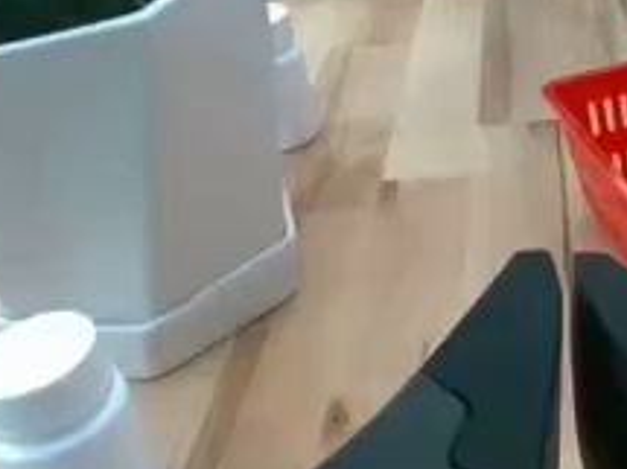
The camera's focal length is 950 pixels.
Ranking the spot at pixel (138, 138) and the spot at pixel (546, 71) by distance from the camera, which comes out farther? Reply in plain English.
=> Of the pair the spot at pixel (138, 138) and the spot at pixel (546, 71), the one farther out is the spot at pixel (546, 71).
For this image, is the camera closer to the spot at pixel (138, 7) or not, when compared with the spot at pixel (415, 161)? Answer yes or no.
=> Yes
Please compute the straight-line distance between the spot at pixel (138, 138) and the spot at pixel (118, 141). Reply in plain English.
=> The spot at pixel (118, 141) lies at a distance from the spot at pixel (138, 138) of about 7 millimetres.
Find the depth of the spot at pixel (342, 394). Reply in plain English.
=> In camera coordinates, the spot at pixel (342, 394) has a depth of 354 millimetres.
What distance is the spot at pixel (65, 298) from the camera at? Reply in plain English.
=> The distance between the lens and the spot at pixel (65, 298) is 360 millimetres.
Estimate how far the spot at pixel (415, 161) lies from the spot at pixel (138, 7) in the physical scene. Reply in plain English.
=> In the real scene, the spot at pixel (138, 7) and the spot at pixel (415, 161) are separated by 181 millimetres, point to point.
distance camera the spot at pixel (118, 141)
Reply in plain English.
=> The distance from the camera to the spot at pixel (118, 141) is 326 millimetres.
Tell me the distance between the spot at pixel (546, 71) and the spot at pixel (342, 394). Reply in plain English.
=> In the real scene, the spot at pixel (546, 71) and the spot at pixel (342, 394) are separated by 255 millimetres, point to point.
